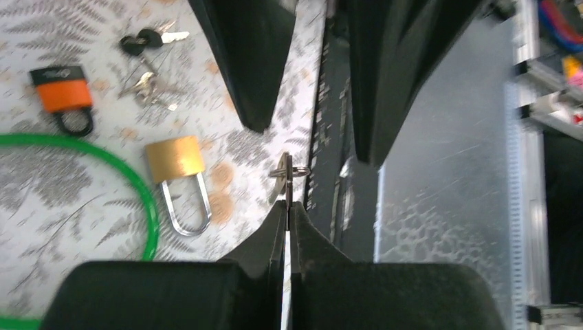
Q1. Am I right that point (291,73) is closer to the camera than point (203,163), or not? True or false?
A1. False.

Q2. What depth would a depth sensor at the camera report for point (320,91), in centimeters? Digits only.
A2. 45.2

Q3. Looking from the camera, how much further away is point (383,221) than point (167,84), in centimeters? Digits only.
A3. 10.3

